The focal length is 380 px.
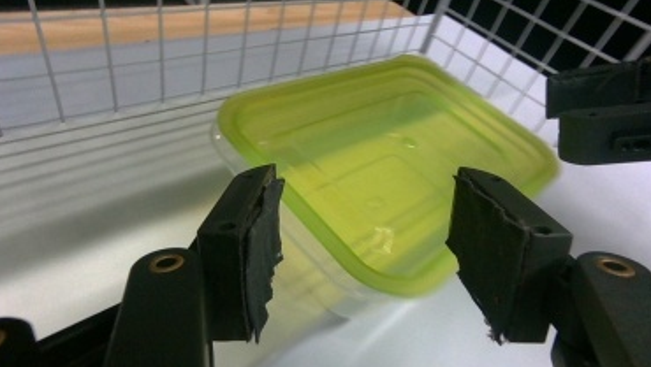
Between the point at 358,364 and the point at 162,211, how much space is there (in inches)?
4.30

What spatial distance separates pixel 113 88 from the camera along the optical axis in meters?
0.200

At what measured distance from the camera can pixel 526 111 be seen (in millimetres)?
370

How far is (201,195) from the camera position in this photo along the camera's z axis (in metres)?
0.185

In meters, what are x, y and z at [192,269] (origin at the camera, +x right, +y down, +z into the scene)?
(-0.022, 0.014, 0.064)

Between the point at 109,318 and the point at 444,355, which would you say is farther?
the point at 444,355

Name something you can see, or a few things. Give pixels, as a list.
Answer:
- lid (380, 150)

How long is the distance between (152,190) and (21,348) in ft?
0.443

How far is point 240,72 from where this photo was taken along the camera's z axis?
247 millimetres

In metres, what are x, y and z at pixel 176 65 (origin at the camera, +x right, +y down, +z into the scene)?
(-0.098, -0.078, 0.253)

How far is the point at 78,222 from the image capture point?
15.9 cm

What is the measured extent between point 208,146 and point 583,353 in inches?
7.40

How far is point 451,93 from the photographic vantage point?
225 millimetres

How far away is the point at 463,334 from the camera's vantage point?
0.185m

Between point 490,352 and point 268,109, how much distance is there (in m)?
0.158

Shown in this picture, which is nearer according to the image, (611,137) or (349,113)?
(611,137)

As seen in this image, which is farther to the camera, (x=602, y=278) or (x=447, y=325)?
(x=447, y=325)

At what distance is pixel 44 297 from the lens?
13.6 cm
